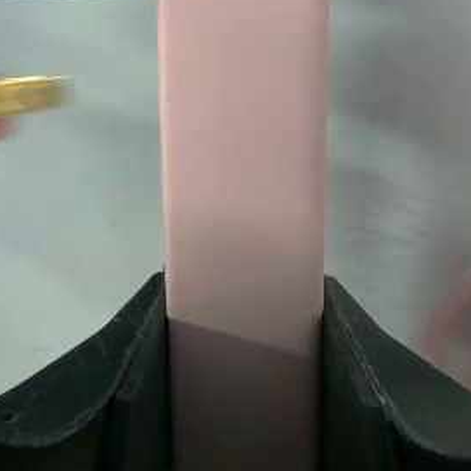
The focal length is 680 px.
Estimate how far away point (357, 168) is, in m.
0.206
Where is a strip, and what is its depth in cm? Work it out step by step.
Pixel: (241, 42)
Opposite edges: (165, 199), (324, 199)
Size in the image = 324 - 165 = 159 px
True size ≈ 2.6 cm
Distance = focal length * true size / size in the image = 680 * 2.6 / 159 = 11.1 cm
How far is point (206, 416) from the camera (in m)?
0.117
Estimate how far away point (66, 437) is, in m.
0.061
